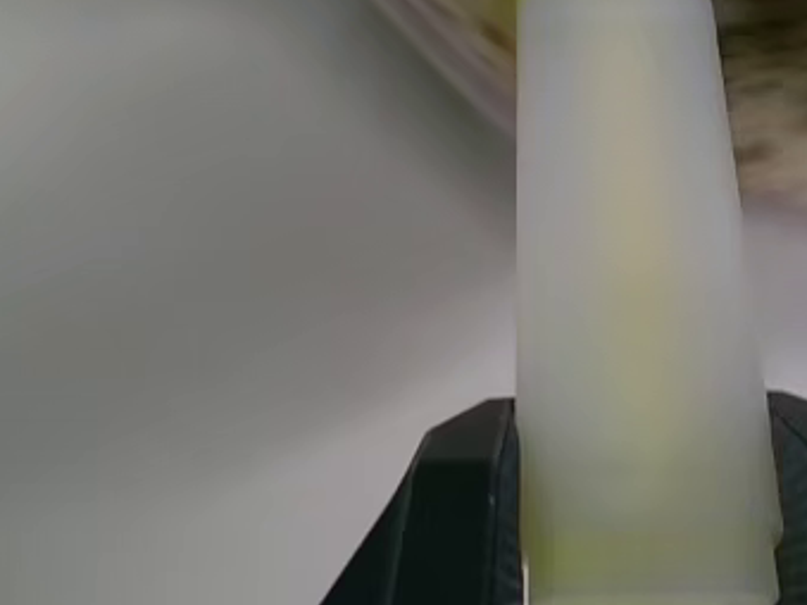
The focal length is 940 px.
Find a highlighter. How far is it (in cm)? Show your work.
Position in the image: (629, 246)
Edges: (517, 225), (740, 219)
Size in pixels = sqrt((740 - 517)^2 + (225 - 219)^2) = 223 px
True size ≈ 2.3 cm
Distance from the camera = focal length * true size / size in pixels = 940 * 2.3 / 223 = 9.7 cm
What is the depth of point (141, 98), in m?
0.157
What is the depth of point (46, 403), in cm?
14.2
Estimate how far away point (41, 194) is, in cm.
14.9
